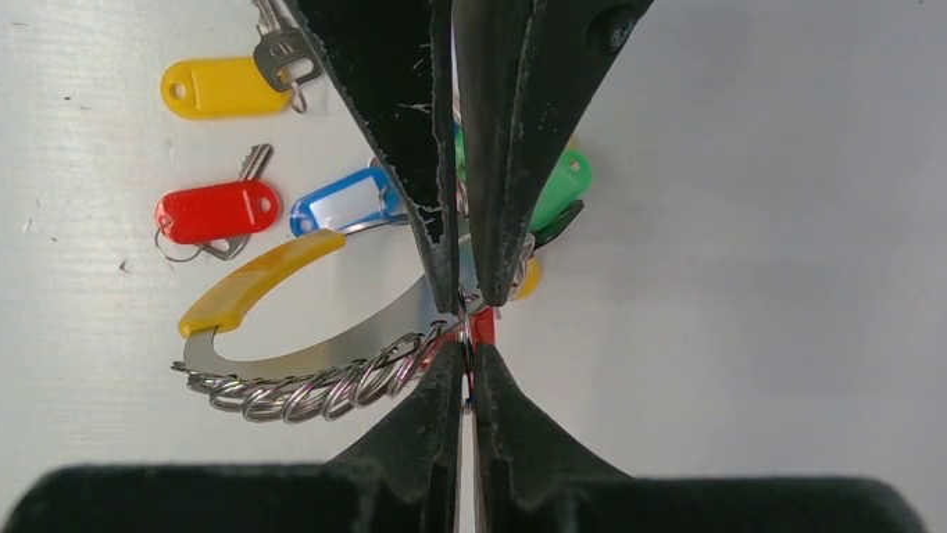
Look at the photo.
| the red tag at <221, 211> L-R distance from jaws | 10 centimeters left. |
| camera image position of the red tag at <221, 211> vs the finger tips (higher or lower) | Higher. |
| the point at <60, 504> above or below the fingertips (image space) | Below. |
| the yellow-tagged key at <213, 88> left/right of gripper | Left. |
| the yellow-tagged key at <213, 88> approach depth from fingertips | 13 centimeters. |
